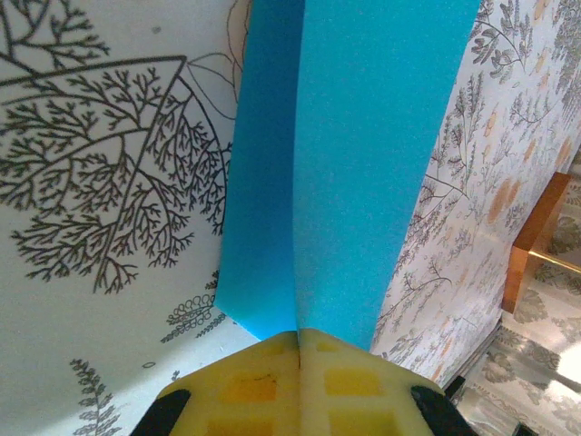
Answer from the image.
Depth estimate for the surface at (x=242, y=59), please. 73 millimetres
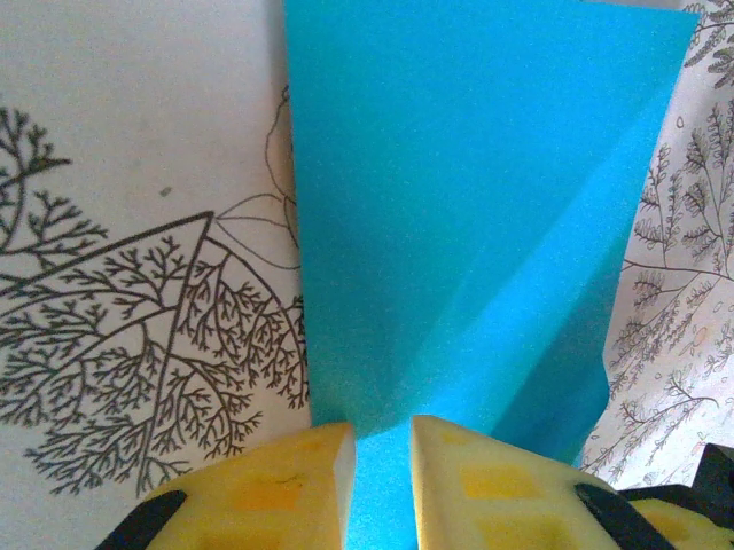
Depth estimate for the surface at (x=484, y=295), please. 99 millimetres
